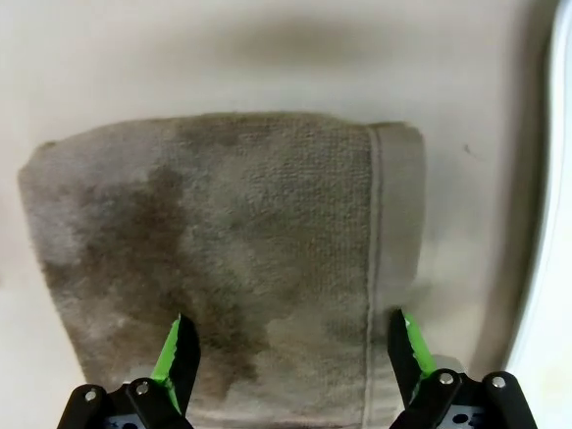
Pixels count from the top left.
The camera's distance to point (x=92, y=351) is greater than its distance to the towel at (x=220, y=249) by 21 millimeters.
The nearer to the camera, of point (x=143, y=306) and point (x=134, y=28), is point (x=134, y=28).
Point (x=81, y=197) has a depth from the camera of 130 millimeters.
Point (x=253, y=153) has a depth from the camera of 124 millimeters.
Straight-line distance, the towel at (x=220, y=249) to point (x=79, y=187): 64 millimeters.
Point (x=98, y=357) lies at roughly 159 millimeters from the camera.
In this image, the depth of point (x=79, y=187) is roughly 129 millimeters.
